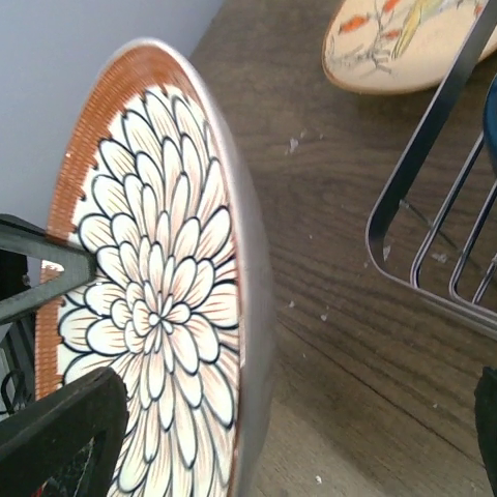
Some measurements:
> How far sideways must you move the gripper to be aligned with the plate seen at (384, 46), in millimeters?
74 mm right
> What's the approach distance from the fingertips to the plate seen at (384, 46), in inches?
approximately 12.8 in
